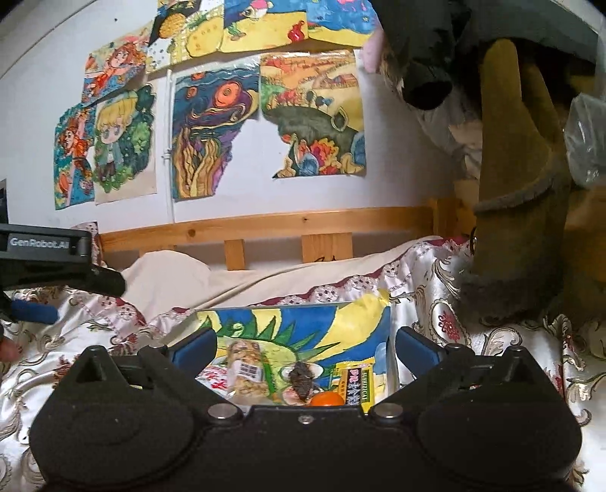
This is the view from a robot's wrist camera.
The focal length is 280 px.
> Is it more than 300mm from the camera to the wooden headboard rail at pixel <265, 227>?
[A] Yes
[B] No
A
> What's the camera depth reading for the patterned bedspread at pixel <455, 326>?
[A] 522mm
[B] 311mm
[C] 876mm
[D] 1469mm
B
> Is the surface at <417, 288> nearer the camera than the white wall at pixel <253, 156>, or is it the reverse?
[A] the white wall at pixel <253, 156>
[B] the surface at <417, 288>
B
